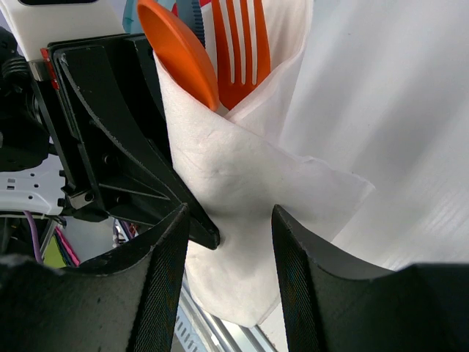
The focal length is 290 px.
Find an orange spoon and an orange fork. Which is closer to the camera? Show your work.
Orange spoon: pixel (176, 45), depth ≈ 9.4 cm
Orange fork: pixel (231, 92), depth ≈ 12.0 cm
Depths: 9.4 < 12.0
Closer to the camera: orange spoon
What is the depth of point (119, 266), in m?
0.070
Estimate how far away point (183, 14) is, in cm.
10.7
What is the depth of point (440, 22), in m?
0.282
